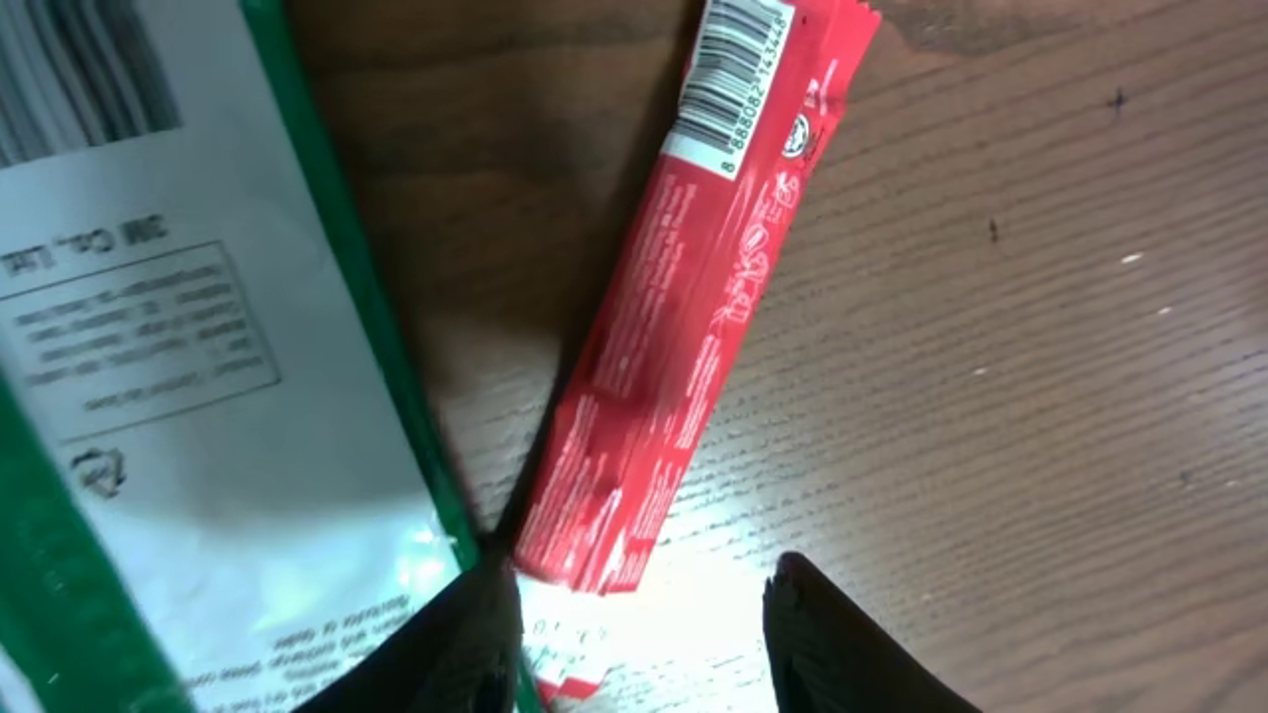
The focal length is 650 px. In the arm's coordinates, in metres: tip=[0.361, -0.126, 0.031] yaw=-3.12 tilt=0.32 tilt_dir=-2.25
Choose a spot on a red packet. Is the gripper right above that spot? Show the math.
Red packet: pixel (674, 339)
Where the gripper would land: (600, 499)
Error right in the image ≈ 0.014 m
Error up in the image ≈ 0.031 m
Image right, in the arm's axes = (cos(yaw), sin(yaw)) = (cos(-3.12), sin(-3.12)) = (-1.000, -0.022)
Image up, in the arm's axes = (-sin(yaw), cos(yaw)) = (0.022, -1.000)
Move = error right × image right + error up × image up = 0.014 × (-1.000, -0.022) + 0.031 × (0.022, -1.000) = (-0.013, -0.031) m
Target = tip + move = (0.361, -0.126) + (-0.013, -0.031) = (0.348, -0.157) m
Distance to move = √((-0.013)² + (-0.031)²) = 0.034 m
Lined up (within 0.02 m)? 0.034 ≥ 0.02, so no
